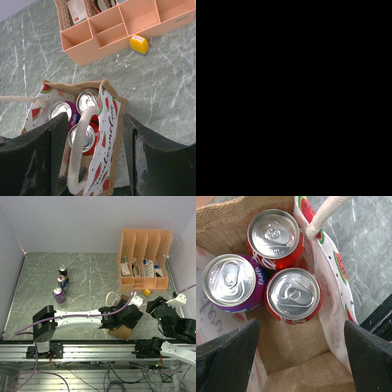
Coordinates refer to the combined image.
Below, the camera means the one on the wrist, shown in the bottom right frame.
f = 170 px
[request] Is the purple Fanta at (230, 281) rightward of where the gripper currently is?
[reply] Nope
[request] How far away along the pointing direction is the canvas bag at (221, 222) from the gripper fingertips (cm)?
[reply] About 8.2 cm
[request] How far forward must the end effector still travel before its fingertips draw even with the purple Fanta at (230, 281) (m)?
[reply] About 0.045 m
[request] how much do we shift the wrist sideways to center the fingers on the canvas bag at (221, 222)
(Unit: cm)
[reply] 8.2 cm left
